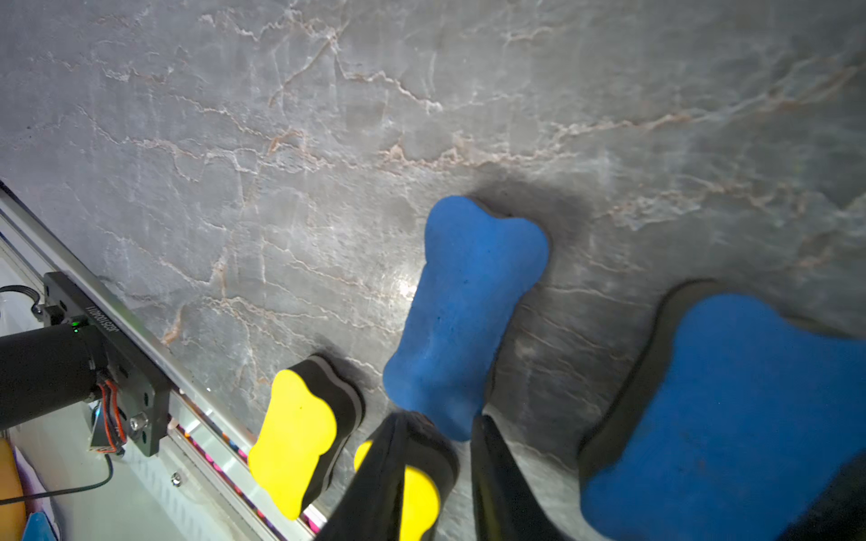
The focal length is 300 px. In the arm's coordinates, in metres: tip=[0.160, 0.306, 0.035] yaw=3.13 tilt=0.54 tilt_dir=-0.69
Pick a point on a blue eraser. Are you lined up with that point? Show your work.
Blue eraser: pixel (485, 254)
Spot straight below the gripper: (440, 431)
Offset right in the picture ≈ 0.012 m
Offset up in the picture ≈ 0.053 m
Picture right, in the arm's axes = (cos(yaw), sin(yaw)) = (cos(3.13), sin(3.13)) = (-1.000, 0.012)
Picture up, in the arm's axes = (-sin(yaw), cos(yaw)) = (-0.012, -1.000)
Move = offset right * picture right + offset up * picture up = 0.012 * (-1.000, 0.012) + 0.053 * (-0.012, -1.000) = (-0.013, -0.053) m
New position = tip + move = (0.160, 0.306) + (-0.013, -0.053) = (0.147, 0.253) m
Distance to move = sqrt((-0.013)^2 + (-0.053)^2) = 0.055 m
Lined up (within 0.02 m)? 0.055 >= 0.02, so no
